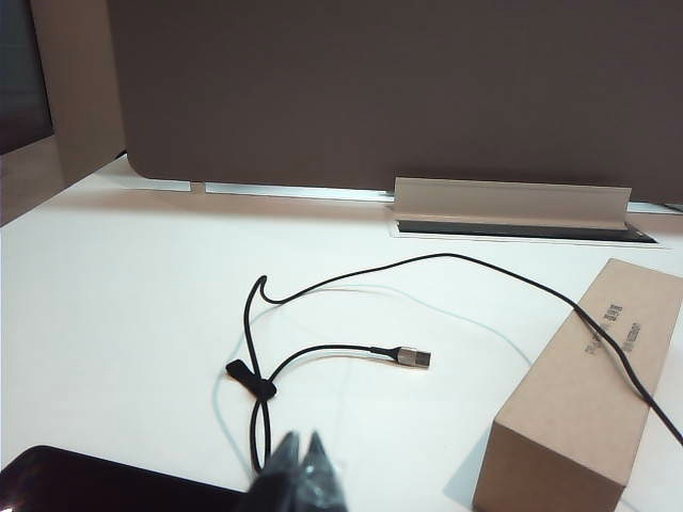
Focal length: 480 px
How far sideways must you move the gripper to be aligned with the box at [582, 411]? right: 137 mm
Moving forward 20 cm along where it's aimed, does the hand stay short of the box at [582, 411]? no
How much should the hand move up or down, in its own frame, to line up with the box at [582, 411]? down: 127 mm
